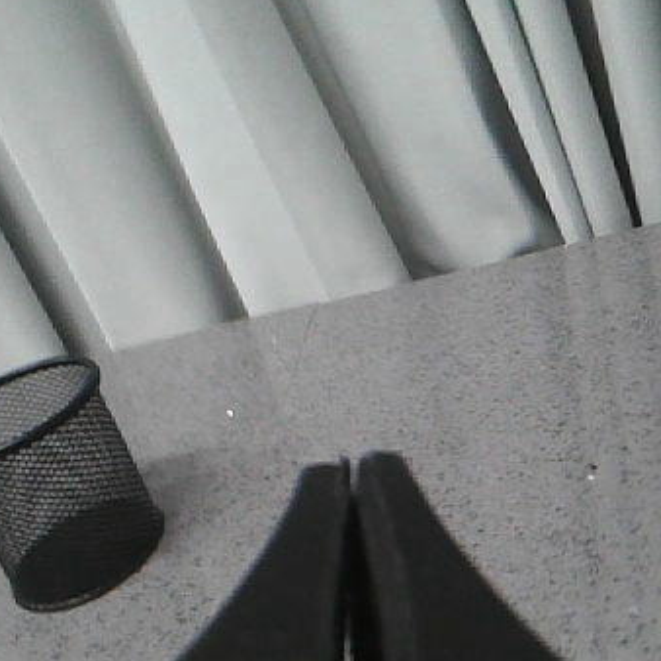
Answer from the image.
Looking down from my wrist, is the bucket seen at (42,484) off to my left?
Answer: yes
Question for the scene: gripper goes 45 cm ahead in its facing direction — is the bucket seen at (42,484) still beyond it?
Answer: no
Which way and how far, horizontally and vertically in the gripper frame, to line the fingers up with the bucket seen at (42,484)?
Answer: 14.3 cm to the left / 17.9 cm down
